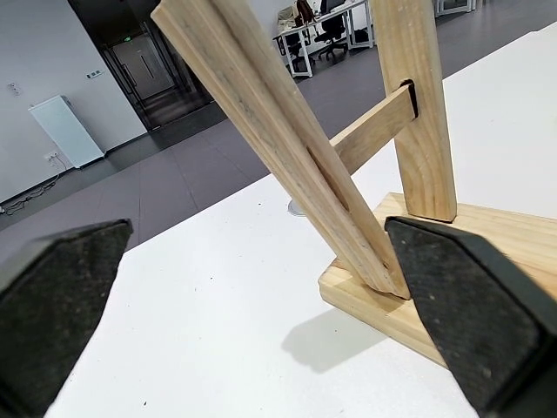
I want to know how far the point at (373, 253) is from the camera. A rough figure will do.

17 centimeters

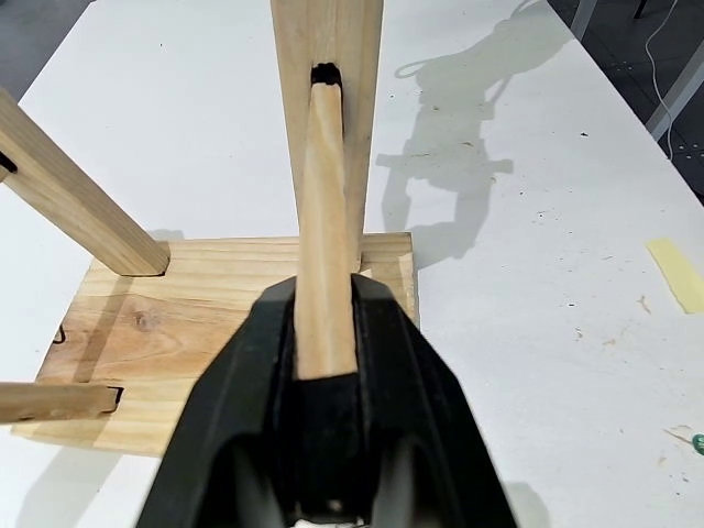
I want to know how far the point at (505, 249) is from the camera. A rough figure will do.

23 centimeters

